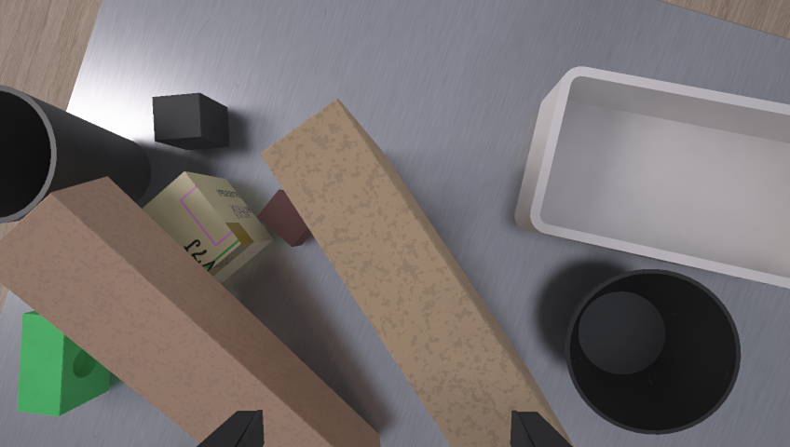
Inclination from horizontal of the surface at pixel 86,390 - 90 degrees
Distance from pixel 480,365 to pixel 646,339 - 0.17 meters
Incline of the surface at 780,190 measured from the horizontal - 0 degrees
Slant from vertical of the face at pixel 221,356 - 71 degrees
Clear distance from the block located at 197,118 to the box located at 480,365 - 0.08 meters
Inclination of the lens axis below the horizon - 84 degrees
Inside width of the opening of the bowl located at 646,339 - 0.09 meters
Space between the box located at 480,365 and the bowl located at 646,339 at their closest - 0.02 meters
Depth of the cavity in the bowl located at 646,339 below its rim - 0.04 meters
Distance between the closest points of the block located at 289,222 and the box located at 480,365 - 0.02 meters
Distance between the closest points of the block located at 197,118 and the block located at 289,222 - 0.05 meters
